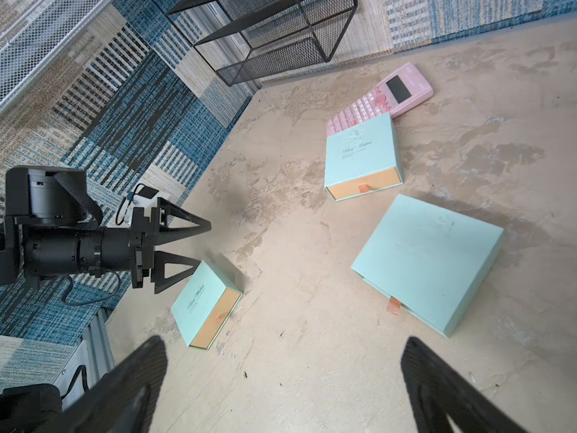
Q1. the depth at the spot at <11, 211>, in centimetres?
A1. 25.9 cm.

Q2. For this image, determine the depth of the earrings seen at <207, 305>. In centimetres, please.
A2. 36.0 cm.

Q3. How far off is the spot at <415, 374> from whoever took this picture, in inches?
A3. 3.5 in.

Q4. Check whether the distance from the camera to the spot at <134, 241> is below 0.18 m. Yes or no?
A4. No.

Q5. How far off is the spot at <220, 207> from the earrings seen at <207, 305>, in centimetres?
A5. 22.5 cm.

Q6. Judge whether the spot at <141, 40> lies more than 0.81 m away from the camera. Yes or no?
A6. No.

